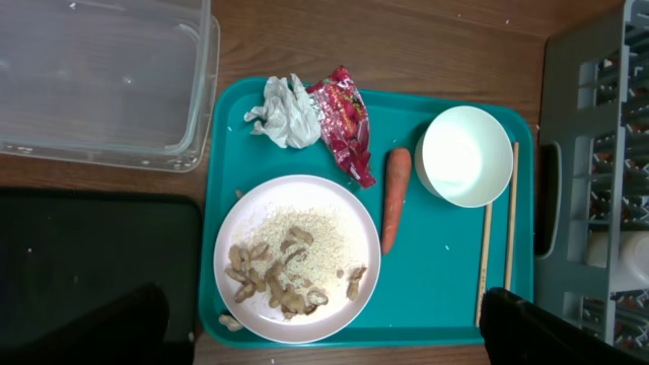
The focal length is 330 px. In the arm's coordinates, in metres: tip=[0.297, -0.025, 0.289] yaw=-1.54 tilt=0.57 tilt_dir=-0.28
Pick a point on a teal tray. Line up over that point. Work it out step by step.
Teal tray: at (429, 270)
Going straight down, the gripper lands at: (276, 234)
Offset right in the picture ≈ 0.193 m
Offset up in the picture ≈ -0.046 m
Picture right, in the arm's axes = (cos(yaw), sin(yaw)) = (cos(-1.54), sin(-1.54)) = (0.031, -1.000)
Picture up, in the arm's axes = (-sin(yaw), cos(yaw)) = (1.000, 0.031)
Move = offset right * picture right + offset up * picture up = 0.193 * (0.031, -1.000) + (-0.046) * (1.000, 0.031) = (-0.040, -0.194) m
Goal = tip + move = (0.297, -0.025) + (-0.040, -0.194) = (0.257, -0.219) m
Distance to move = sqrt((-0.040)^2 + (-0.194)^2) = 0.198 m
Lined up before the move (within 0.02 m)? 0.198 >= 0.02, so no
